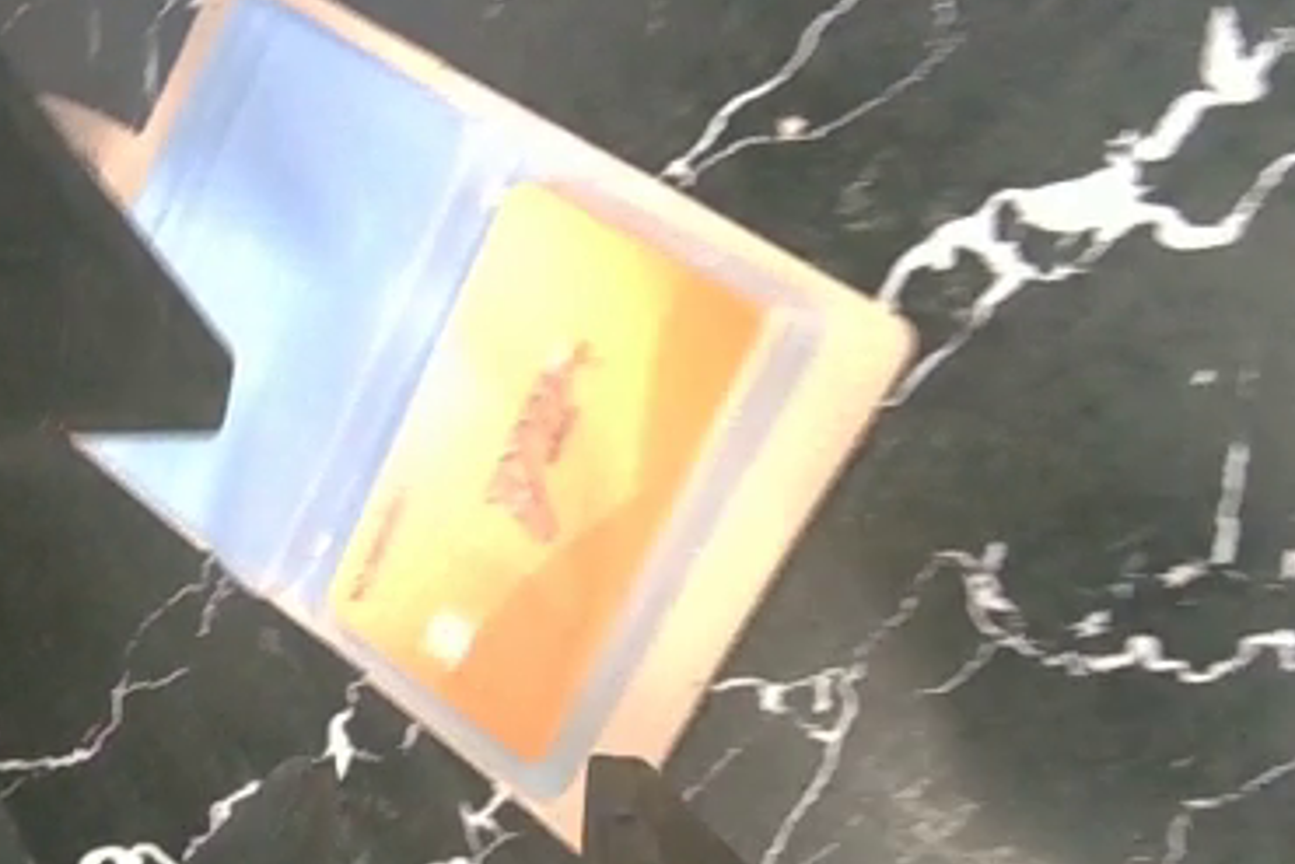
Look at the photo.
Input: Measure the thin orange-yellow plastic credit card seen at (582, 379) for me, longest side.
(A) 12.7cm
(B) 18.7cm
(C) 8.6cm
(D) 27.5cm
Output: C
